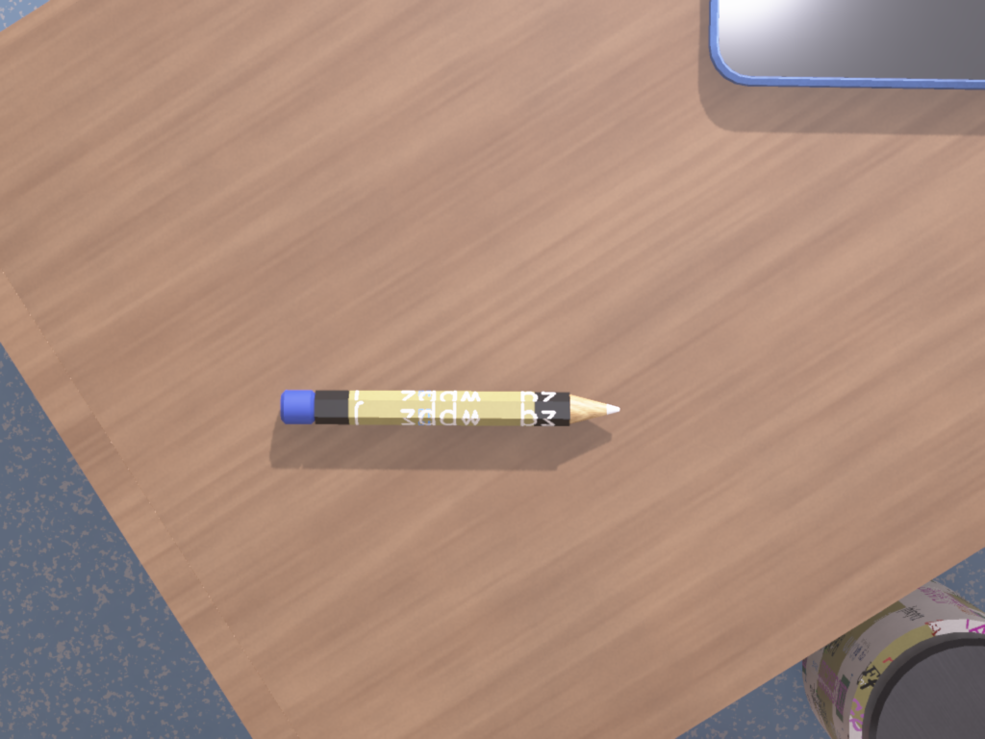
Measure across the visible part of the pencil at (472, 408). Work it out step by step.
True size: about 8.7 cm
Edges: (280, 407), (618, 409)
Apparent size = sqrt((618 - 280)^2 + (409 - 407)^2) = 338 px
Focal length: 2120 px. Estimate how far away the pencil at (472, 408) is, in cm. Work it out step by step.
Depth = focal length * true size / apparent size = 2120 * 8.7 / 338 = 54.6 cm
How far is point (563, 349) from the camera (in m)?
0.55
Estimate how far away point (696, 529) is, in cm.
55.4
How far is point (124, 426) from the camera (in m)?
0.55
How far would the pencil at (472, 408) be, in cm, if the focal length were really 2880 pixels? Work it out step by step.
Depth = focal length * true size / apparent size = 2880 * 8.7 / 338 = 74.1 cm
